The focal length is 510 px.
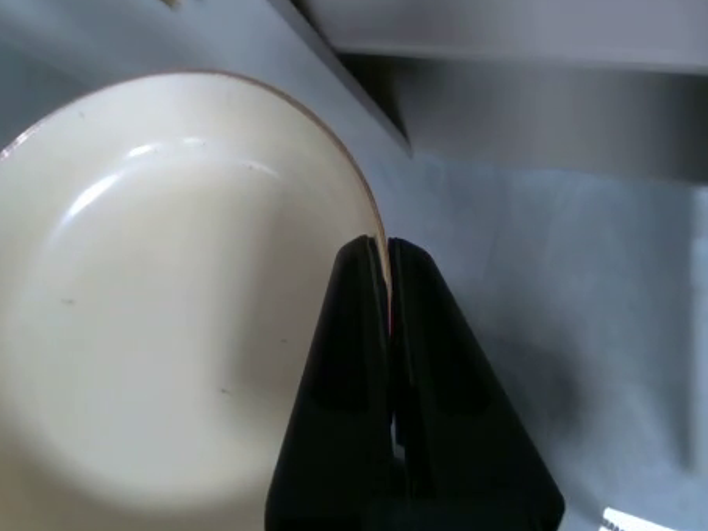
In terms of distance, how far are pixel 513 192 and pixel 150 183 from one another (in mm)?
697

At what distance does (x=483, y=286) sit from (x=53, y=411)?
0.703 m

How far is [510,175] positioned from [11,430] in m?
0.738

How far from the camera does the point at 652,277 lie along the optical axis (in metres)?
0.702

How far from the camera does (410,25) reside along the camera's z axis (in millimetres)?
451

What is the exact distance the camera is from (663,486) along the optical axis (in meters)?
0.676

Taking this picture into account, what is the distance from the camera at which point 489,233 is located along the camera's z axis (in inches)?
31.61

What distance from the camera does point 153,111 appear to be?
0.165 meters

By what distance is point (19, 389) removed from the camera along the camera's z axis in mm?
162

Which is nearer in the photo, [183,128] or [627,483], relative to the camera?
[183,128]

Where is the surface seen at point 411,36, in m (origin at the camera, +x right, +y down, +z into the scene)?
(0.051, -0.201, 0.450)

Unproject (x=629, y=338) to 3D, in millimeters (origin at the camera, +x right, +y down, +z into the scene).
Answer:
(379, 100, 708)

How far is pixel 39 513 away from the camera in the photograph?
147 mm

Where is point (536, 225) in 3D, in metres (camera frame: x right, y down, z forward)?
(0.275, -0.060, 0.774)

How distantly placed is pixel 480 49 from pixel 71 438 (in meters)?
0.403

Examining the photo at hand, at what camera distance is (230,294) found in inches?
6.48

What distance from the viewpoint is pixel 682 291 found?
0.686 m

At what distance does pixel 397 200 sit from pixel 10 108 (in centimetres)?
56.6

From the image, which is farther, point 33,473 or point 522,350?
point 522,350

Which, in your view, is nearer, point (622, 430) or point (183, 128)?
point (183, 128)
